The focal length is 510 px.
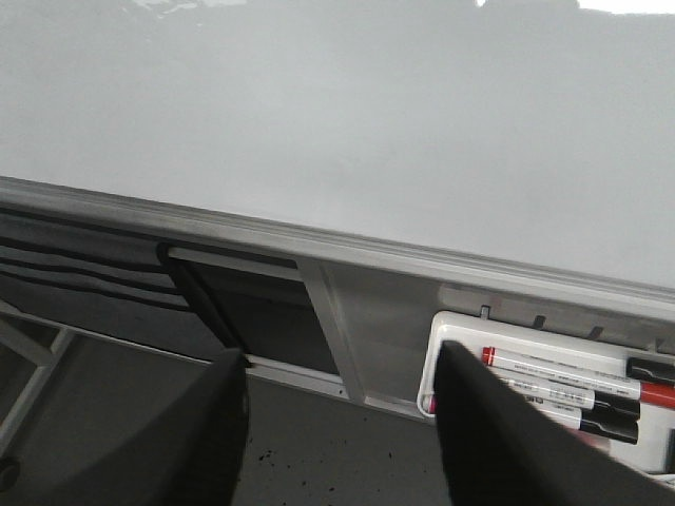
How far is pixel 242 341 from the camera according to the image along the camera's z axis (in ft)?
2.106

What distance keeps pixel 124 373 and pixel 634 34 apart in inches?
47.86

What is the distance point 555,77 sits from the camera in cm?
23.5

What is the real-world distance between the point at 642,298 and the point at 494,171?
0.329 ft

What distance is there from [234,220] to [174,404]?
24.7 centimetres

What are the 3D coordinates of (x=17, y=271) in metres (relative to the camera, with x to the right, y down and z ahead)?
(-0.372, 0.034, 0.598)

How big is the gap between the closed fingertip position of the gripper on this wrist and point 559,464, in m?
0.056

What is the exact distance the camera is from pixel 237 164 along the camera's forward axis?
0.311m

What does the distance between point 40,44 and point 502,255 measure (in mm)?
306

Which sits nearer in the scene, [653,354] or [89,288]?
[653,354]

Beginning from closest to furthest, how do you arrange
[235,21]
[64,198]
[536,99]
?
[536,99] → [235,21] → [64,198]

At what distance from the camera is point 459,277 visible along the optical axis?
0.289 meters

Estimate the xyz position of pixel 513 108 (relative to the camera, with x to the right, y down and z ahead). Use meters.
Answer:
(0.081, -0.064, 0.247)

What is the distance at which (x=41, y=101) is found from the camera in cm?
34.0

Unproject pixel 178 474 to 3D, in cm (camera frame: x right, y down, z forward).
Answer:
(-2.2, 3.1, 7.0)

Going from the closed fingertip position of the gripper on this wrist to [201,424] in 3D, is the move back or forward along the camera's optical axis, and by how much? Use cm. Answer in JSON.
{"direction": "back", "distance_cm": 3.6}

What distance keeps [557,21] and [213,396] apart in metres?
0.216

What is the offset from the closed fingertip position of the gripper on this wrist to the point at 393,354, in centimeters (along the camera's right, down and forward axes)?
(5.2, 8.2, 40.6)

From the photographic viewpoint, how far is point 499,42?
23.6cm

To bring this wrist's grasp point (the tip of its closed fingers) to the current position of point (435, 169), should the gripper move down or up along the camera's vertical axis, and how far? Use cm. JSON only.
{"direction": "up", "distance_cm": 7.0}

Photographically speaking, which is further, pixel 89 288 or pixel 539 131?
pixel 89 288

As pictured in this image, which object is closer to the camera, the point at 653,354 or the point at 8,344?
the point at 653,354

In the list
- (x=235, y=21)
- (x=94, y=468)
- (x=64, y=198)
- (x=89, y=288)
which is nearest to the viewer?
(x=94, y=468)

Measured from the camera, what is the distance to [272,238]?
321 millimetres

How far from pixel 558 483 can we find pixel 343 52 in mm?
236

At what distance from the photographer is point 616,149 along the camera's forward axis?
0.240m

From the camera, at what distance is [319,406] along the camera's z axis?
109.2 cm
